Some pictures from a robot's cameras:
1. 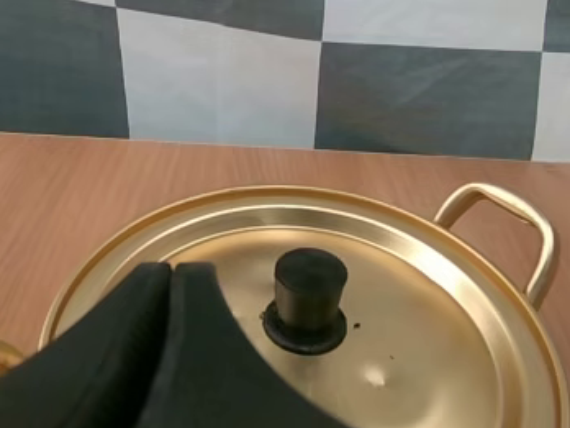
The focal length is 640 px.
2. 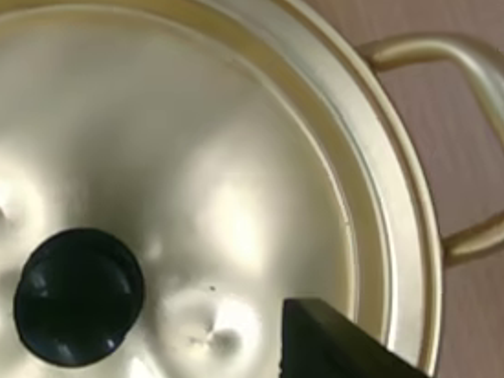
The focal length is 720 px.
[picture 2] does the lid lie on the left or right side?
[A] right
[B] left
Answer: [B]
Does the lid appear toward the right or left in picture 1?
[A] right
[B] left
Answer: [A]
